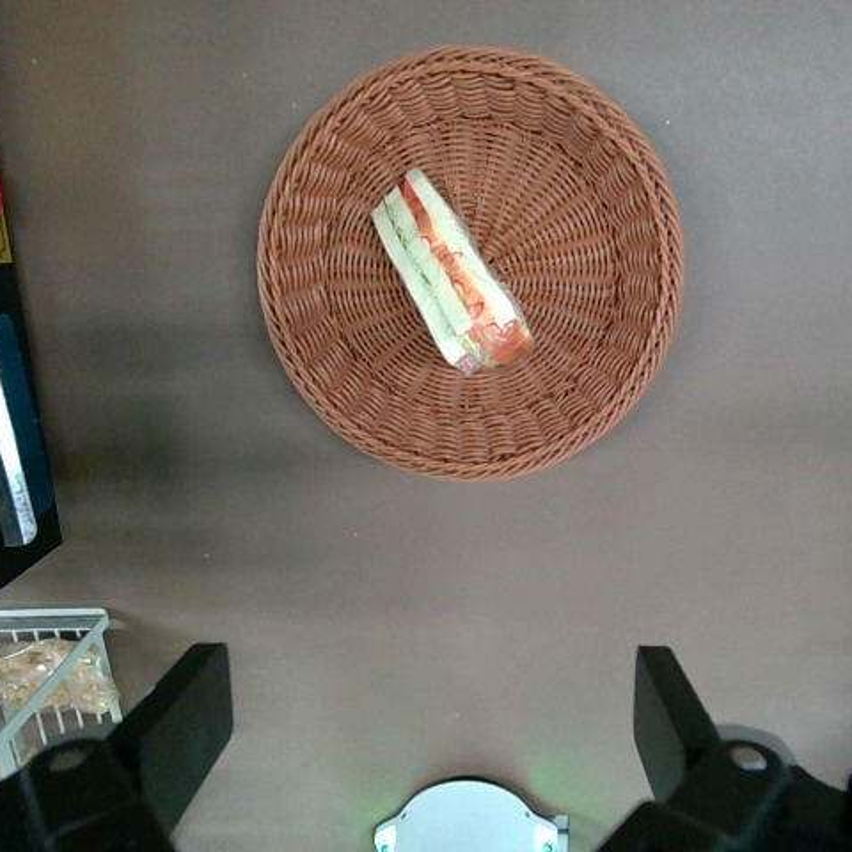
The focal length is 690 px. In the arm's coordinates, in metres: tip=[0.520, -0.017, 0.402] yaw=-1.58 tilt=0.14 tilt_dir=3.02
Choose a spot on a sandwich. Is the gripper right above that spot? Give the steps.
Sandwich: at (449, 272)
Spot straight below the gripper: (478, 348)
Gap right in the image ≈ -0.016 m
Gap up in the image ≈ 0.066 m
Image right, in the arm's axes = (cos(yaw), sin(yaw)) = (cos(-1.58), sin(-1.58)) = (-0.009, -1.000)
Image up, in the arm's axes = (-sin(yaw), cos(yaw)) = (1.000, -0.009)
Move = gap right * image right + gap up * image up = -0.016 * (-0.009, -1.000) + 0.066 * (1.000, -0.009) = (0.066, 0.015) m
Goal = tip + move = (0.520, -0.017) + (0.066, 0.015) = (0.586, -0.002) m
Distance to move = sqrt(0.066^2 + 0.015^2) = 0.068 m
Lined up (within 0.02 m)? 0.068 >= 0.02, so no
